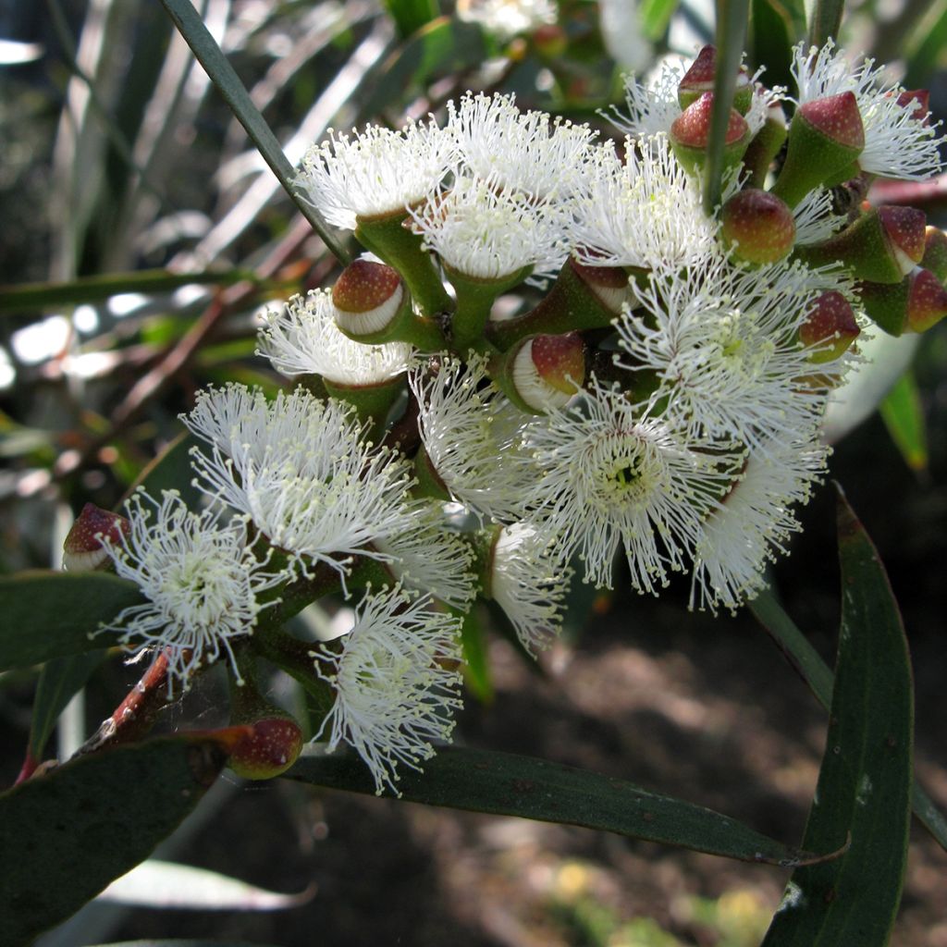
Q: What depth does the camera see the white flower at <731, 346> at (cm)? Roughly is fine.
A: 16 centimetres
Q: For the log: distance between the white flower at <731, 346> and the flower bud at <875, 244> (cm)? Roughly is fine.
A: 2 centimetres
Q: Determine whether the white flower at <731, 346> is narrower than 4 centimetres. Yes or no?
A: yes
